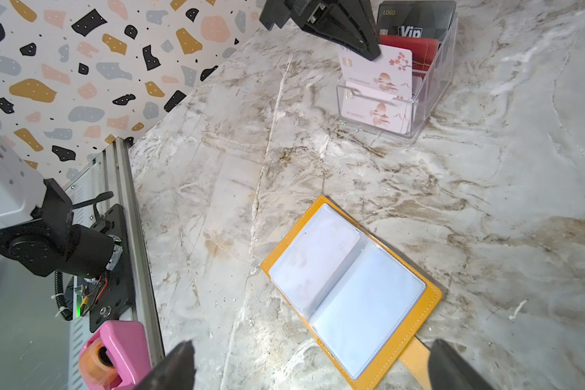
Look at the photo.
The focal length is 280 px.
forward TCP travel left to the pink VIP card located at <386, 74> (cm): 25.2
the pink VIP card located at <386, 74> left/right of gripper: right
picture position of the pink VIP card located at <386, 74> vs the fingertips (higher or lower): higher
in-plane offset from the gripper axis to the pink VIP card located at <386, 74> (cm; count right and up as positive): (8.1, 6.0)
